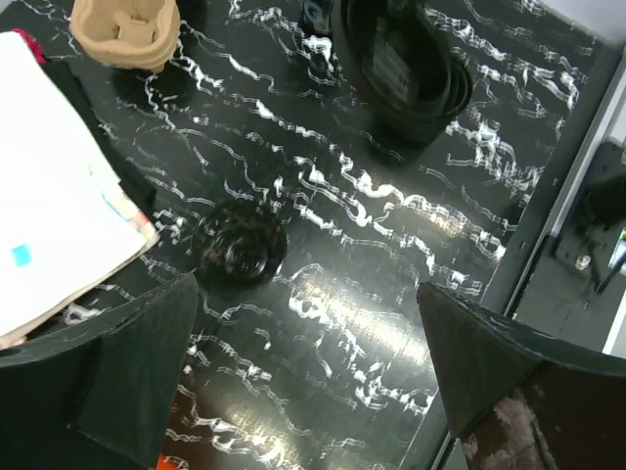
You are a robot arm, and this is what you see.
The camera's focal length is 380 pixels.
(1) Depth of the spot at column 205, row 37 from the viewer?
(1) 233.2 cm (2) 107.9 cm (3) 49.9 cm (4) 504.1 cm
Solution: (3)
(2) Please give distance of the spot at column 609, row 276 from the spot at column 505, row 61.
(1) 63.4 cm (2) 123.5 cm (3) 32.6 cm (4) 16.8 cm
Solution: (3)
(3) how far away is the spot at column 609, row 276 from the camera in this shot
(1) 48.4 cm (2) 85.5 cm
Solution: (1)
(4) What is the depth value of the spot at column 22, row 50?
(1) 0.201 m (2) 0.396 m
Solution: (2)
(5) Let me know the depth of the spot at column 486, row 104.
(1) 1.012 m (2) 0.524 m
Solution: (2)
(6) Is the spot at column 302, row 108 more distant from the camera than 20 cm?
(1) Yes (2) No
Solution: (1)
